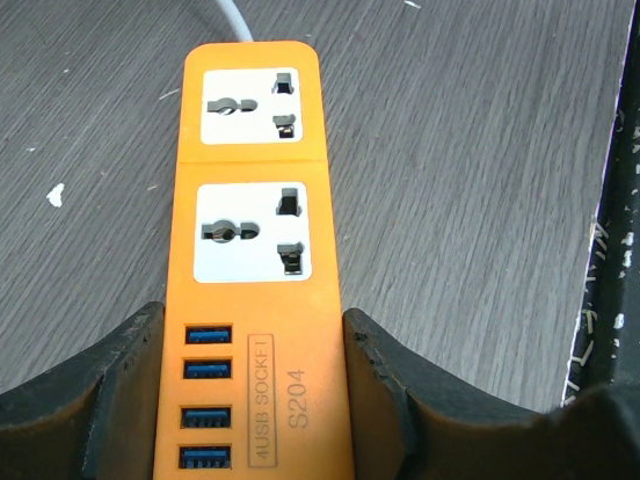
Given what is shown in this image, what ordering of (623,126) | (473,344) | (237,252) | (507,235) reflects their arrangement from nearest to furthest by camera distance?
(237,252) < (473,344) < (507,235) < (623,126)

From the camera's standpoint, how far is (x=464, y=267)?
0.181 m

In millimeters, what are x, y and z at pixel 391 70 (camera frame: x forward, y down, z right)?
(226, -74, 30)

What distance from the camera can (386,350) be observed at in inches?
4.22

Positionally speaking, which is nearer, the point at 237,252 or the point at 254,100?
the point at 237,252

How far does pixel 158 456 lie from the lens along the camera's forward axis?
4.51 inches

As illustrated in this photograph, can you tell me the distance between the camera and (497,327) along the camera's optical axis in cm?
17.1

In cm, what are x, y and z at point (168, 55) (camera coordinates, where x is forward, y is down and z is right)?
(22.4, -8.4, -6.9)

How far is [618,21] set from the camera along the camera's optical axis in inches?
9.86

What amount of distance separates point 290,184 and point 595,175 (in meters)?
0.124

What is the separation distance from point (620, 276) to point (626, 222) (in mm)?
24

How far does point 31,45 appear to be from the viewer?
0.727ft

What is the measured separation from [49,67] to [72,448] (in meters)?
0.204

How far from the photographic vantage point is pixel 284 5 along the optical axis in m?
0.244

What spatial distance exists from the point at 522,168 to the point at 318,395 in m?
0.130

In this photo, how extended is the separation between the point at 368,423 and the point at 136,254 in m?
0.108

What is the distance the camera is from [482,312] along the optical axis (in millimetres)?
173

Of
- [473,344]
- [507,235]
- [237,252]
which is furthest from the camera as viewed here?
[507,235]

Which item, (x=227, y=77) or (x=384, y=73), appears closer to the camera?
(x=227, y=77)

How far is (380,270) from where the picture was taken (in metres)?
0.178

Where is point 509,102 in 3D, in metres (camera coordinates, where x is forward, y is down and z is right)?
(0.221, -0.057, 0.078)

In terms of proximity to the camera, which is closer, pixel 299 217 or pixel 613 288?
pixel 299 217

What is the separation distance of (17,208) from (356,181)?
13.0cm
